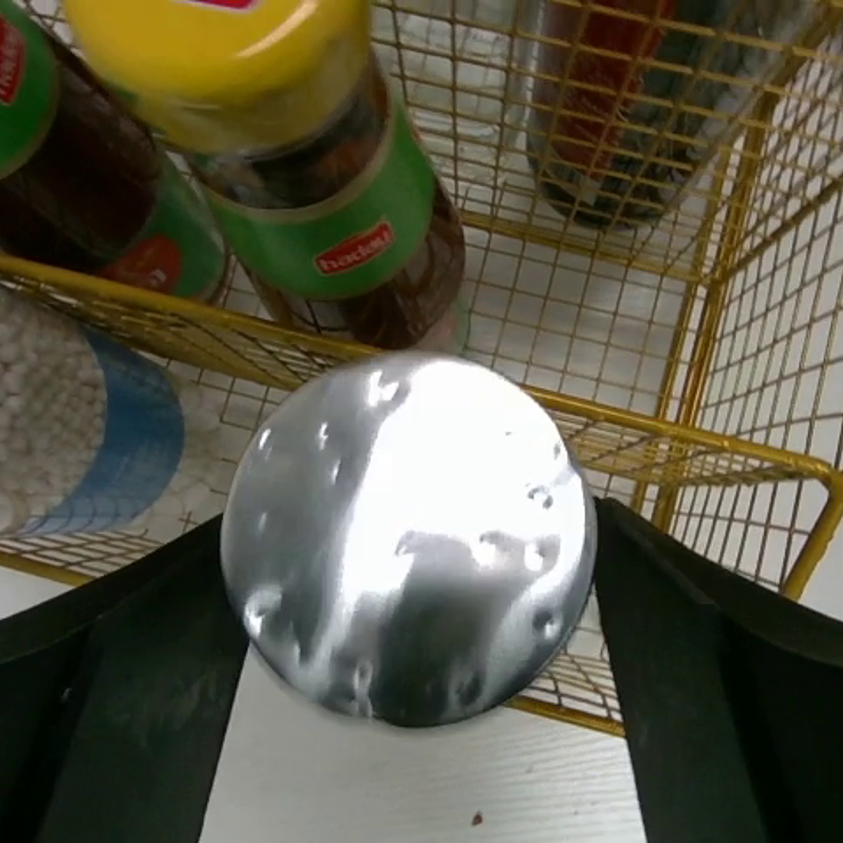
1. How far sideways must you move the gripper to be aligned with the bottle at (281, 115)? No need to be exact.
14mm left
